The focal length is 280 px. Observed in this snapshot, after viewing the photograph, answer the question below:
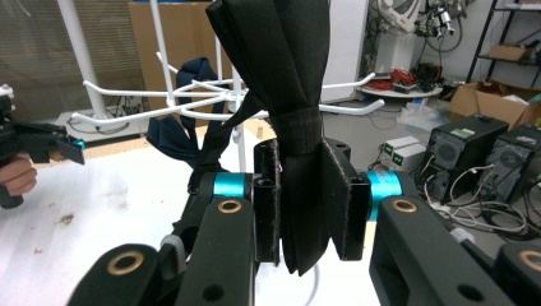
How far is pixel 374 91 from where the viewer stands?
270.8cm

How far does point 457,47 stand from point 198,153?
129.43 inches

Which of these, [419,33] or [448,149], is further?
[419,33]

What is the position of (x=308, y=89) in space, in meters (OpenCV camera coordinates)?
(0.012, -0.021, 0.092)

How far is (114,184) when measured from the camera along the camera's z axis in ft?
1.509

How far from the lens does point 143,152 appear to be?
1.823ft

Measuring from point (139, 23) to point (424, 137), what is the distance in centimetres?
214.1

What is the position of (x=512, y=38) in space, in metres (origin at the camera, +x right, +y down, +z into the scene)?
(2.077, -0.977, 2.369)

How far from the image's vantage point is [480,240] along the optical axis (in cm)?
118.7

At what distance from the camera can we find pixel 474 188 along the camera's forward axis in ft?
4.720

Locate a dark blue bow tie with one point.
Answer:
[185, 137]

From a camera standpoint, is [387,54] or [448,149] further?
[387,54]

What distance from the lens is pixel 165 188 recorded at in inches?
17.69

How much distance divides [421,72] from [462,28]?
51.5 centimetres

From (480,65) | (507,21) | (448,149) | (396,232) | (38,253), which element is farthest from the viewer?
(480,65)

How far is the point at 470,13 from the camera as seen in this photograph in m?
2.561

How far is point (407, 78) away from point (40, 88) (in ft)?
10.450

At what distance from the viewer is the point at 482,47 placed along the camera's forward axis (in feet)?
8.388
